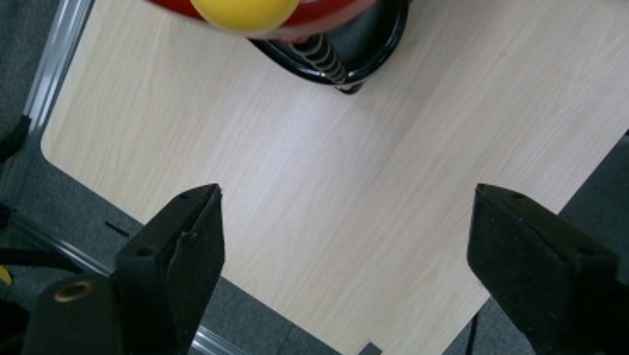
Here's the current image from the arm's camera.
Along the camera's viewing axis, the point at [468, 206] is 42 cm out.
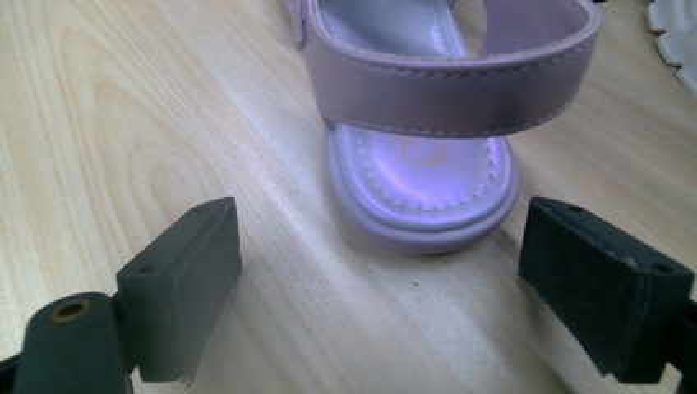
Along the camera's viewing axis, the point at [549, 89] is 6 cm out.
